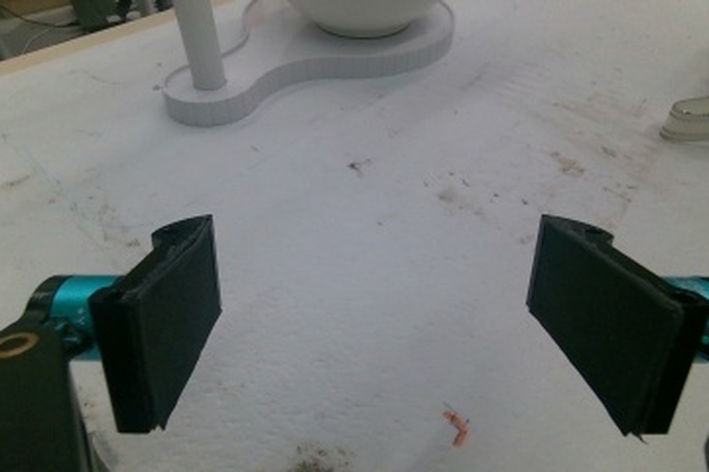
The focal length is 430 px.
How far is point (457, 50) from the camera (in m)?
0.338
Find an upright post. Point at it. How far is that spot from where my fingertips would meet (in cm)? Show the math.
Where the fingertips would meet: pixel (373, 264), depth: about 11.4 cm
Upright post: pixel (199, 44), depth: about 24.2 cm
Ahead = object depth - fingertip depth = 24.2 - 11.4 = 12.8 cm
Right of the fingertips: about -8.8 cm
Down from the fingertips: about -11.7 cm
Straight-line distance = sqrt(ahead^2 + right^2 + down^2) = sqrt(12.8^2 + (-8.8)^2 + (-11.7)^2) = 19.4 cm
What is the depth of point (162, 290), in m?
0.079
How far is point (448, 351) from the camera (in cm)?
15.8
